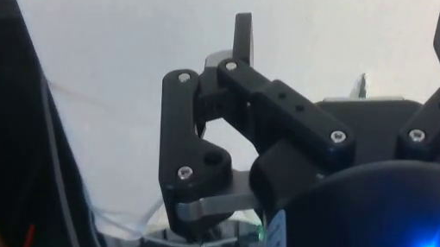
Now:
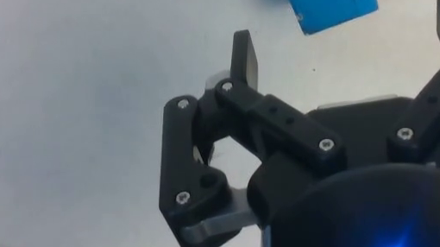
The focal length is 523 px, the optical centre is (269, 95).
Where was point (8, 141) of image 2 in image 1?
[86, 26]
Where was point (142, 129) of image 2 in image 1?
[184, 15]
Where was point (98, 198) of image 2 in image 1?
[154, 72]
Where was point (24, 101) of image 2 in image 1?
out of view
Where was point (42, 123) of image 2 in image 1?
[110, 11]
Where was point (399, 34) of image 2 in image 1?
out of view
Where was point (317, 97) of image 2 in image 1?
out of view
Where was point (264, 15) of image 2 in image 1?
out of view
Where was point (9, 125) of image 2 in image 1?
[86, 13]
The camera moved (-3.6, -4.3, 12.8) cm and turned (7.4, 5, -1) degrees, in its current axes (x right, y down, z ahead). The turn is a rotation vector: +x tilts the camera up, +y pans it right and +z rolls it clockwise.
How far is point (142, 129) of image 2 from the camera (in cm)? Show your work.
In image 1: (184, 15)
Lens distortion: small
With the camera's turn undone = (184, 15) rotated by (-7.4, -5, 1) degrees = (138, 81)
Shift in y = 81 - 129 = -48 px
Pixels from centre = 81 - 95 = -14 px
Depth = (focal length * move down - pixels from centre * move ahead) / shift = (523 * (-4.3) - (-14) * 12.8) / (-48) = (-2248.9 - (-179.2)) / (-48) = -2069.7 / (-48) = 43.1 cm
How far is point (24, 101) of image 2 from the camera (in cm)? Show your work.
In image 1: out of view, so can't triangulate
Depth by eye ~ 40.8 cm
